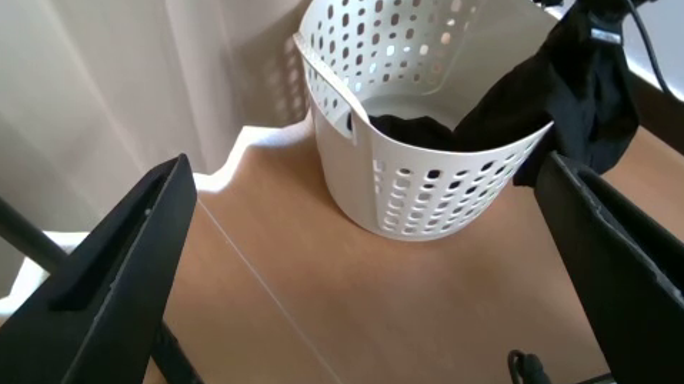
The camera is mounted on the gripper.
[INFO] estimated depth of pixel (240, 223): 32.2 inches
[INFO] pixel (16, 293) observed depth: 28.7 inches
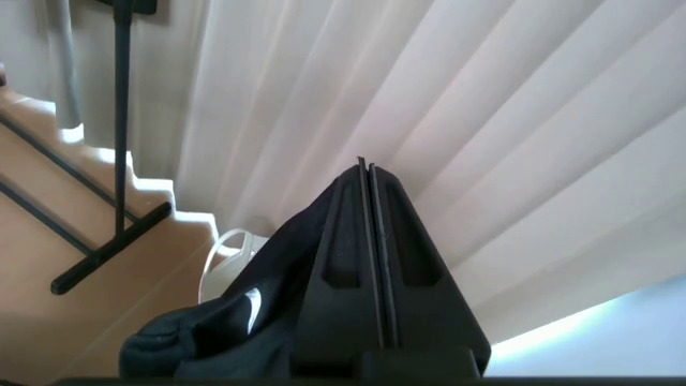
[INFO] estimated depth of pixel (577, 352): 25.9 inches
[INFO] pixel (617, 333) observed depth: 23.8 inches
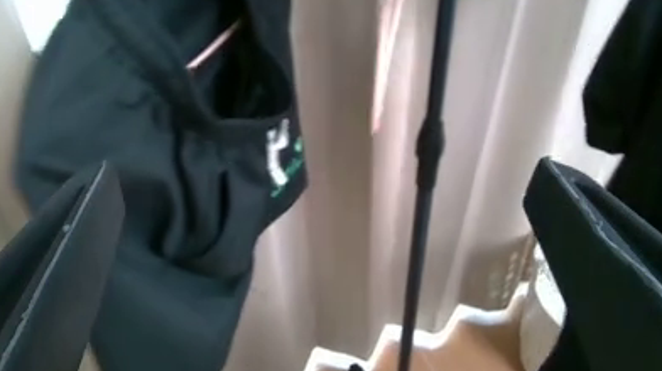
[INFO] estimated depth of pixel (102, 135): 14.9 inches
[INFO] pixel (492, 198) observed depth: 46.9 inches
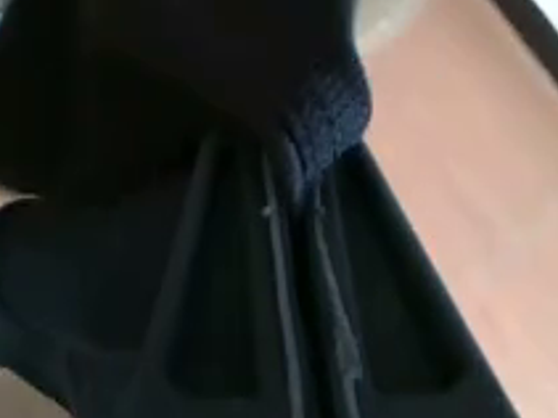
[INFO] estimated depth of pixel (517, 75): 62.4 inches
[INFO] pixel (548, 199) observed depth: 60.3 inches
